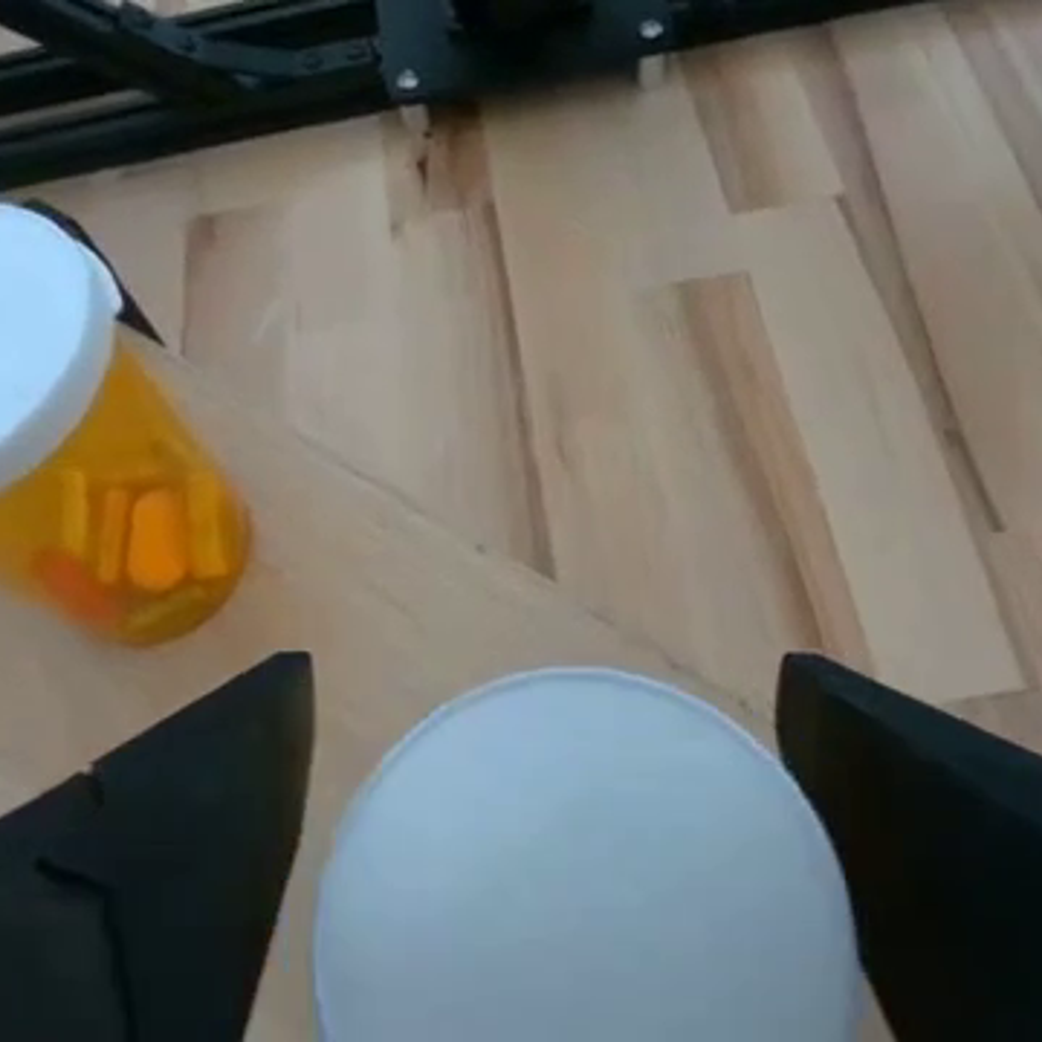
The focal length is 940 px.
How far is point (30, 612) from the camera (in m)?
0.18
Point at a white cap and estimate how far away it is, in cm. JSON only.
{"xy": [568, 849], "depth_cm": 7.7}
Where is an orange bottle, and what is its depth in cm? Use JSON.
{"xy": [10, 406], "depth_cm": 11.2}
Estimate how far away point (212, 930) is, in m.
0.07
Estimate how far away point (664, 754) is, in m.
0.08
